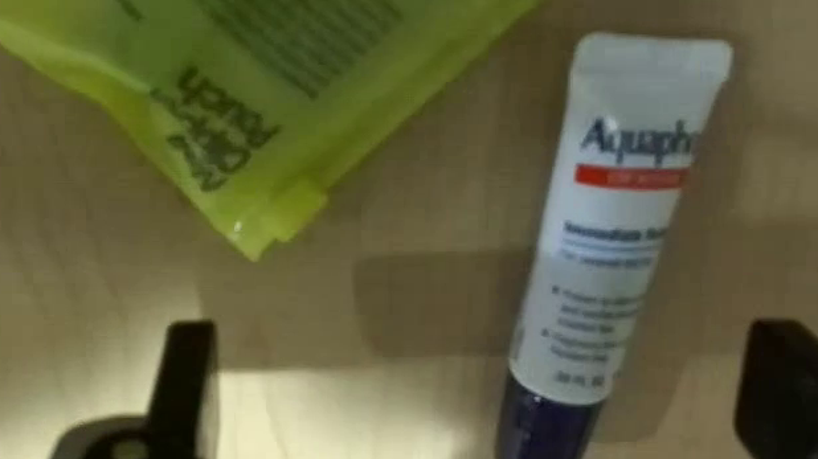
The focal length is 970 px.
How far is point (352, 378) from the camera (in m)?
0.189
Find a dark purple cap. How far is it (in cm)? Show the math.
Position in the image: (547, 425)
Opposite edges: (499, 424), (582, 450)
Apparent size = √((582 - 499)² + (450 - 424)²) = 87 px
True size ≈ 1.5 cm
Distance = focal length × true size / apparent size = 970 × 1.5 / 87 = 16.7 cm
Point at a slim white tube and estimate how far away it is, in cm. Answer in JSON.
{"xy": [647, 81], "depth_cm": 15.0}
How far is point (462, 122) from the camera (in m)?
0.166
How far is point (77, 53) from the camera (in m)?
0.142
